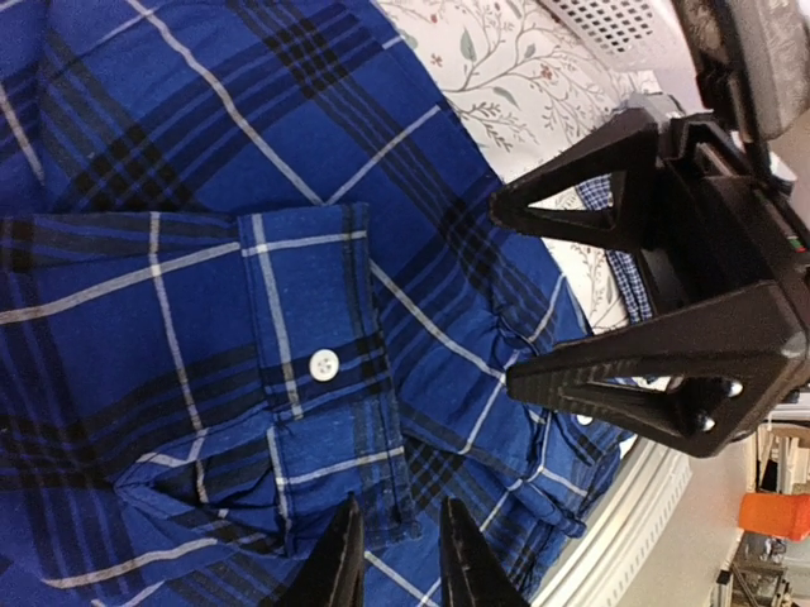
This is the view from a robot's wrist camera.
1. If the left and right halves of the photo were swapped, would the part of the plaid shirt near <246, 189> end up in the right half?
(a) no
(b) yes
b
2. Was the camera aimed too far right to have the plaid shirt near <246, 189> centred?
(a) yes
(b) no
a
